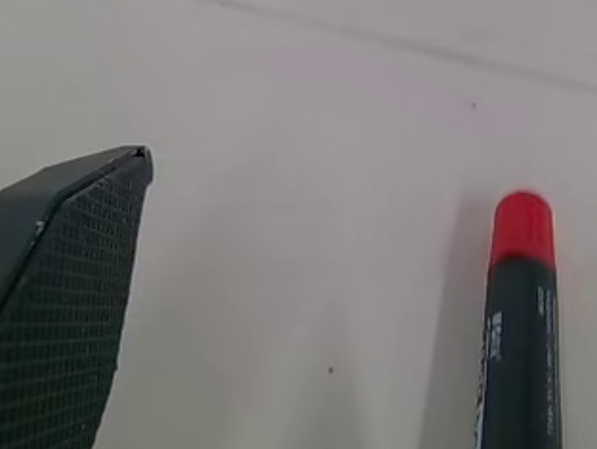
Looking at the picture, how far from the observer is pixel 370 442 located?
0.157m

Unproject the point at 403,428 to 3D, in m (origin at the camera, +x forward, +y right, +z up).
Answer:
(0.160, 0.022, -0.042)

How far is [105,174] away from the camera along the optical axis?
89 millimetres

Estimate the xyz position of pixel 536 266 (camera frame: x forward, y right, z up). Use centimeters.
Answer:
(18.1, 5.7, -1.0)

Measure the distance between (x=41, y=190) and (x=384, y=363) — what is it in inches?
4.29

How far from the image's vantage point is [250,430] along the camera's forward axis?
0.154 meters

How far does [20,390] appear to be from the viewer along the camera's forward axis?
0.216 feet

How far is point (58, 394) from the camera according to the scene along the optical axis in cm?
7.2

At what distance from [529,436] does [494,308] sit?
3.6cm

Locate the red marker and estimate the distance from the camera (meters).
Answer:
(521, 421), 0.148 meters

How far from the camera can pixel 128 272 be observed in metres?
0.095

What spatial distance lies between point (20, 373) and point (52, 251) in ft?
0.039

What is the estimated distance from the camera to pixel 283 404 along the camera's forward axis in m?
0.160

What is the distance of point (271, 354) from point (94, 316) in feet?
0.295

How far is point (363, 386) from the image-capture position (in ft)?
0.545
